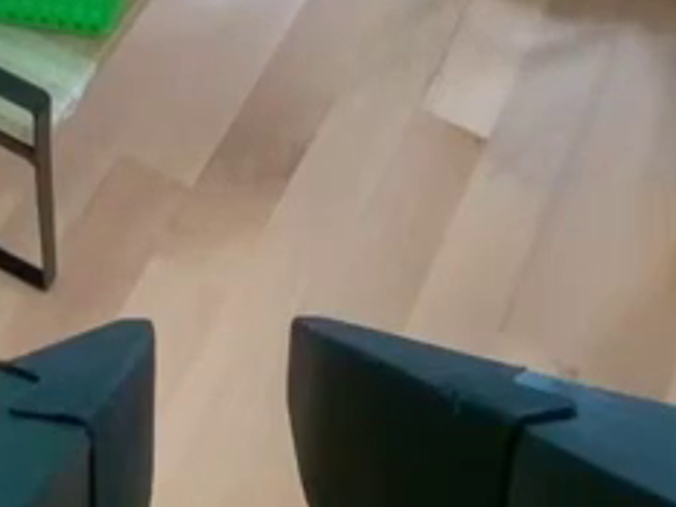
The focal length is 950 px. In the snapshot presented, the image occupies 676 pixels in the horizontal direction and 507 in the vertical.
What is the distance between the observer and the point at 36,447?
0.056 m

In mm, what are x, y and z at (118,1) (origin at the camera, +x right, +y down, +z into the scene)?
(-87, -99, 360)

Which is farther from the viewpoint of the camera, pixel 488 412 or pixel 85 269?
pixel 85 269

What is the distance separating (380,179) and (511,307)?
10.5 centimetres

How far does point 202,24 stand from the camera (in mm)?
604

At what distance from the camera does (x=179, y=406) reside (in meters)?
0.494

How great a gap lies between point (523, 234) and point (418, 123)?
3.64 inches

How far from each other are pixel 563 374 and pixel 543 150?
147 millimetres

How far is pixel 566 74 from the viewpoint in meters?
0.666

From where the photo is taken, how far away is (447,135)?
61.8cm

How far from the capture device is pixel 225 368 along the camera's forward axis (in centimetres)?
51.1

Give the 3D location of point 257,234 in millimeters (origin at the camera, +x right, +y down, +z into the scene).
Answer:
(-48, -11, 549)

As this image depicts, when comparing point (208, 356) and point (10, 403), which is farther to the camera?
point (208, 356)

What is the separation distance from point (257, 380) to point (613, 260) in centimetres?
23.4

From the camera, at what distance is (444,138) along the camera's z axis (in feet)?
2.020

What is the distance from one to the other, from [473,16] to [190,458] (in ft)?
1.193

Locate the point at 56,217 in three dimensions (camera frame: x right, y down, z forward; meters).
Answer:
(-0.160, -0.020, 0.518)

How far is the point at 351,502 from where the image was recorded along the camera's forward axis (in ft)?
0.298

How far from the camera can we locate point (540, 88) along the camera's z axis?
65.4 cm

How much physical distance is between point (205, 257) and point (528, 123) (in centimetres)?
23.6

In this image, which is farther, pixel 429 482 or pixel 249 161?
pixel 249 161
